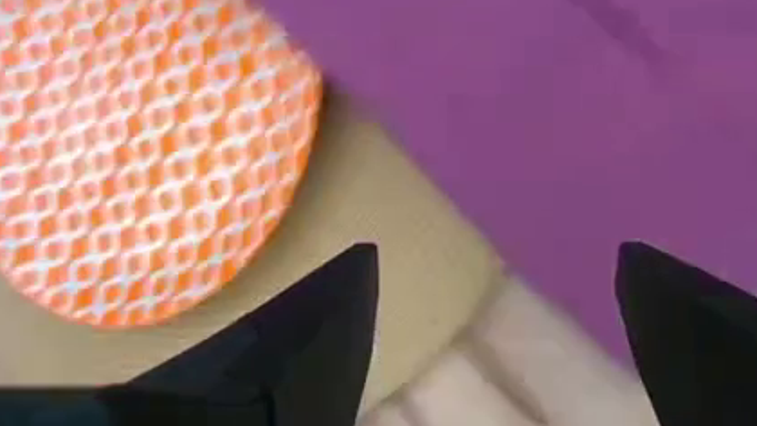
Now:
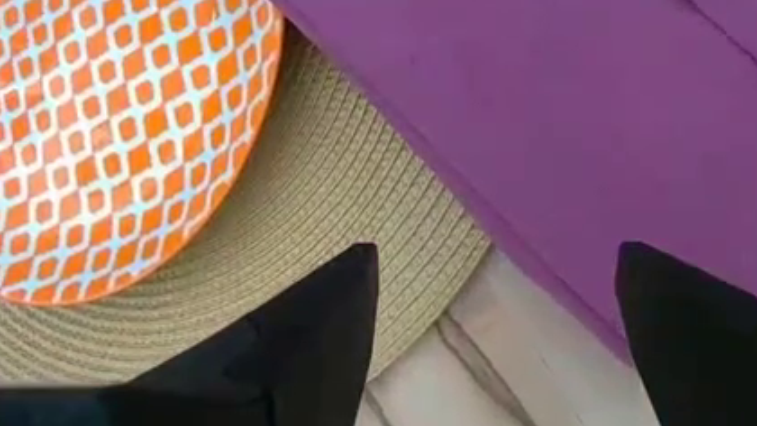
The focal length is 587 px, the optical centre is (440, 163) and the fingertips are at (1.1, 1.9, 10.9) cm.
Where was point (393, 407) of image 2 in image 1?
[421, 414]
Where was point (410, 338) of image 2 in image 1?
[433, 352]
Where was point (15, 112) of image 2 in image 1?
[74, 152]
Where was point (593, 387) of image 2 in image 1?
[596, 391]
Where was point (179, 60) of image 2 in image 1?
[224, 107]
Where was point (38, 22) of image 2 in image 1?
[93, 74]
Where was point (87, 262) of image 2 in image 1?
[148, 288]
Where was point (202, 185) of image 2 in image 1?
[252, 218]
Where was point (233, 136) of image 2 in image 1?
[279, 175]
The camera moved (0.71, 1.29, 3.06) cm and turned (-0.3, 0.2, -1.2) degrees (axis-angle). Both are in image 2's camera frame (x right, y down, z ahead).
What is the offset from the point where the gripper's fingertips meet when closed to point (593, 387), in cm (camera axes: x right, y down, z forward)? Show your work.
In image 1: (596, 391)
Lens distortion: small
Corrected for the turn = (596, 391) rotated by (0.3, -0.2, 1.2) degrees = (589, 390)
Disparity in x = 589 - 593 = -4 px, too small to triangulate
Depth ~ 18.6 cm
Right of the camera = (x - centre x) * depth / focal length = (593 - 440) * 18.6 / 587 = 4.8 cm
Down from the camera = (y - centre y) * depth / focal length = (387 - 163) * 18.6 / 587 = 7.1 cm
Offset = (right, down, depth) - fingertips = (4.8, 7.1, 18.6) - (1.1, 1.9, 10.9) = (3.7, 5.2, 7.7) cm
Is that point where the fingertips would close? no
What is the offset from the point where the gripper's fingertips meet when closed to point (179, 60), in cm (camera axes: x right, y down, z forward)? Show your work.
In image 1: (224, 107)
Lens distortion: small
Corrected for the turn = (224, 107) rotated by (0.3, -0.2, 1.2) degrees = (223, 99)
Disparity in x = 223 - 179 = 44 px
Pixels from centre = 223 - 440 = -217 px
Depth = (focal length * move right - pixels from centre * move ahead) / disparity = (587 * 0.71 - (-217) * 3.06) / 44 = (416.77 - (-664.02)) / 44 = 1080.79 / 44 = 24.6 cm
Right of the camera = (x - centre x) * depth / focal length = (179 - 440) * 24.6 / 587 = -10.9 cm
Down from the camera = (y - centre y) * depth / focal length = (60 - 163) * 24.6 / 587 = -4.3 cm
Offset = (right, down, depth) - fingertips = (-10.9, -4.3, 24.6) - (1.1, 1.9, 10.9) = (-12.0, -6.2, 13.7) cm
Is that point where the fingertips would close? no
